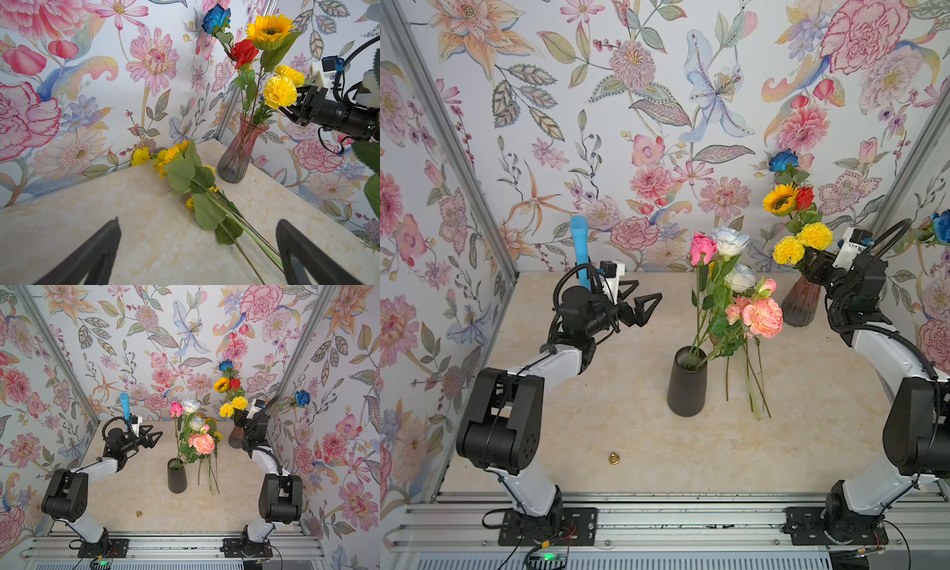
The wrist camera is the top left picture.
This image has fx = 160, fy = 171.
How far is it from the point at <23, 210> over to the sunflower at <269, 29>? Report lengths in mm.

Close to 576 millimetres.

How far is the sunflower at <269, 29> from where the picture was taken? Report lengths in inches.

It's 12.2 inches away.

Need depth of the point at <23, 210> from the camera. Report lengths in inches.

Somewhere near 12.5 inches.

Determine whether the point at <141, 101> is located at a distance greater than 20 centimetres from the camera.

Yes

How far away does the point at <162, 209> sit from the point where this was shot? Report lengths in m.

It's 0.400 metres away.

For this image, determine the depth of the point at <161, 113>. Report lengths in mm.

That's 504 millimetres.

